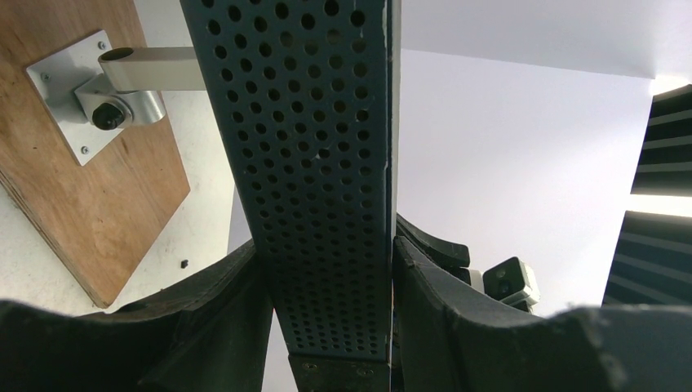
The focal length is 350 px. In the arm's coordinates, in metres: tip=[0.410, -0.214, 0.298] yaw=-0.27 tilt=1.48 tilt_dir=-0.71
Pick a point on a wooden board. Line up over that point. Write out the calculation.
Wooden board: pixel (99, 207)
Spot straight below the gripper: left of the image
Error right in the image ≈ 0.037 m
Error up in the image ≈ -0.223 m
Image right, in the arm's axes = (cos(yaw), sin(yaw)) = (cos(-0.27), sin(-0.27)) = (0.964, -0.267)
Image up, in the arm's axes = (-sin(yaw), cos(yaw)) = (0.267, 0.964)
Move = error right * image right + error up * image up = 0.037 * (0.964, -0.267) + (-0.223) * (0.267, 0.964) = (-0.024, -0.225) m
Goal = tip + move = (0.410, -0.214) + (-0.024, -0.225) = (0.386, -0.439) m
Distance to move = sqrt((-0.024)^2 + (-0.225)^2) = 0.226 m
Already lined up (within 0.02 m)? 0.226 >= 0.02, so no
